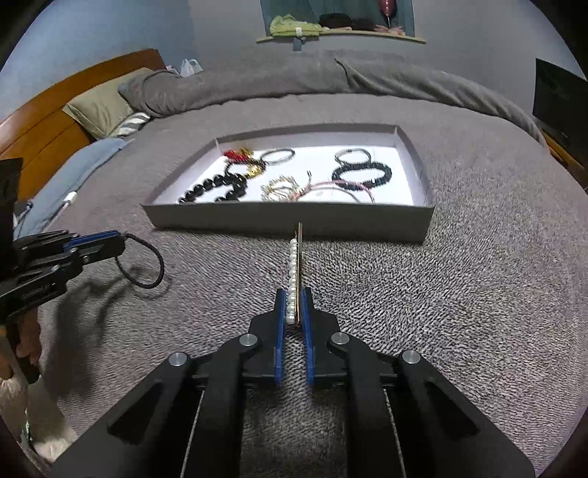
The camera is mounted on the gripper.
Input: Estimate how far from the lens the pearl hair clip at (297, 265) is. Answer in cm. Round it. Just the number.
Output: 15
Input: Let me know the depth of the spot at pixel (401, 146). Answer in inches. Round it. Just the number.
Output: 10
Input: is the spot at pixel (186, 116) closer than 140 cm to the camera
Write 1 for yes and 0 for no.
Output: 1
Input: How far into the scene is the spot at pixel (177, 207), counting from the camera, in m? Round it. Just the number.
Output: 0.20
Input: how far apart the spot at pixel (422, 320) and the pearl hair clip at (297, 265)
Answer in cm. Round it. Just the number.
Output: 9
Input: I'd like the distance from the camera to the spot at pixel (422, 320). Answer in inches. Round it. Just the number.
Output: 5
